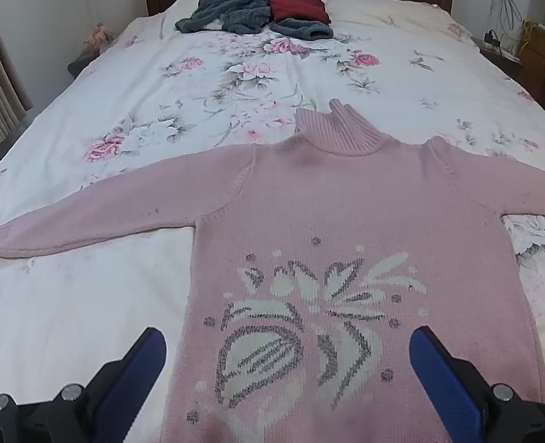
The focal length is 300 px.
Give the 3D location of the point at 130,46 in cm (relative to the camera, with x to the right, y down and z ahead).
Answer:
(-60.1, -75.0, 98.7)

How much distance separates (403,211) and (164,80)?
69.0 centimetres

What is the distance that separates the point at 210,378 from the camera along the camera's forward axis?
0.810 feet

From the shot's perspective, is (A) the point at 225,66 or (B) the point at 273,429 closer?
(B) the point at 273,429

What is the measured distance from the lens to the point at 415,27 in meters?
1.012

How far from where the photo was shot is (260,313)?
29.7 centimetres

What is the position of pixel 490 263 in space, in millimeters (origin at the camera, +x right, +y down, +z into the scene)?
(281, 48, 305)

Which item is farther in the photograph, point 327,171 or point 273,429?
point 327,171

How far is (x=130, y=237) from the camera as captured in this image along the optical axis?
37.4 cm

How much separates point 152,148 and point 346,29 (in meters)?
0.891

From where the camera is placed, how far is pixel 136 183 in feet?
1.466

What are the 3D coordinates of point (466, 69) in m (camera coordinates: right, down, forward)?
(0.634, -0.532, 0.738)

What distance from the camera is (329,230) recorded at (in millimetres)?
373

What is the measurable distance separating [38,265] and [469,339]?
58.5 centimetres

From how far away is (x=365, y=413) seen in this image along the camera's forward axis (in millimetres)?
219

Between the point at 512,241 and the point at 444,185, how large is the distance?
0.460ft

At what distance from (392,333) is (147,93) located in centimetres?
75.4

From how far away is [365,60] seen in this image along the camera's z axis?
740 millimetres

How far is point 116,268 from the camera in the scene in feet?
1.115

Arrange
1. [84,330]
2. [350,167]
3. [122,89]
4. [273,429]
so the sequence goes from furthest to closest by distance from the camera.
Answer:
[122,89]
[350,167]
[84,330]
[273,429]

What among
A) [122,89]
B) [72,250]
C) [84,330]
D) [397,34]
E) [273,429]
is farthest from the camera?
[397,34]

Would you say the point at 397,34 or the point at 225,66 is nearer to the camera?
the point at 225,66

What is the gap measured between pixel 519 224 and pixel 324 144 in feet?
1.152
